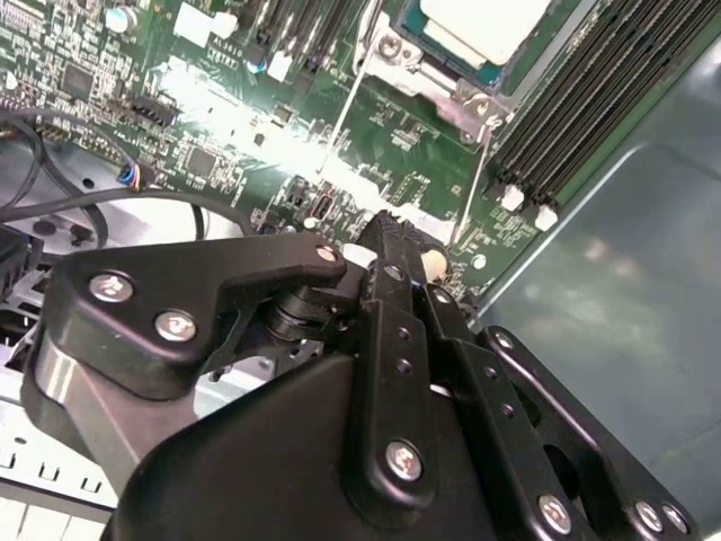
**How far is point (354,88) from where the picture was taken?
a) 7.2 centimeters
b) 11.6 centimeters
c) 30.7 centimeters
d) 18.9 centimeters**
d

**How far is point (302,62) from where the picture was taken?
a) 29.4 centimeters
b) 9.9 centimeters
c) 17.1 centimeters**
c

**How far is the cpu cover at (451,89) from where the picture was taken?
a) 7.6 centimeters
b) 18.5 centimeters
c) 11.8 centimeters
d) 4.8 centimeters**
b

**How far is point (589,67) from where the picture was taken?
a) 8.7 centimeters
b) 18.4 centimeters
c) 39.3 centimeters**
b

**How far is point (646,366) from where the picture was taken?
a) 14.7 centimeters
b) 8.6 centimeters**
a

